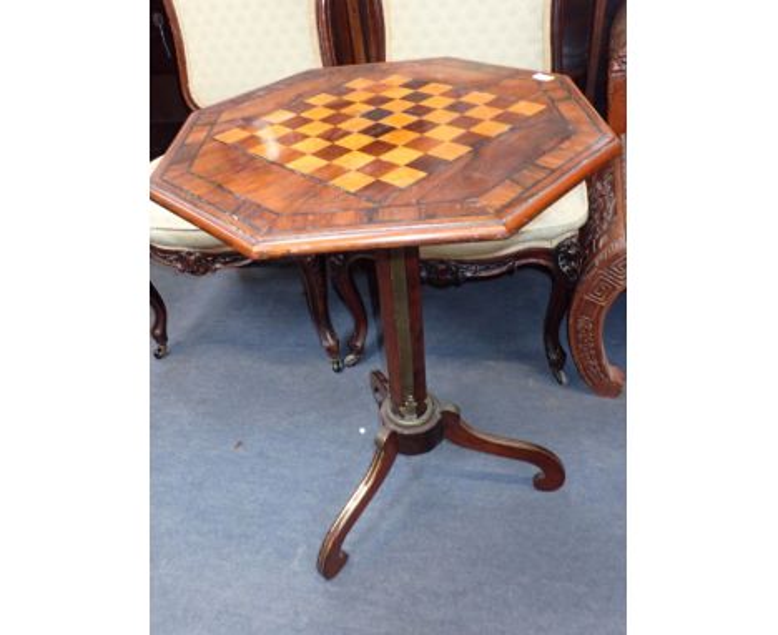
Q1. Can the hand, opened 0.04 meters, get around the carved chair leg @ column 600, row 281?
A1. No.

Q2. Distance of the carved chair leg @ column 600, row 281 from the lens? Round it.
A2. 1.7 meters.

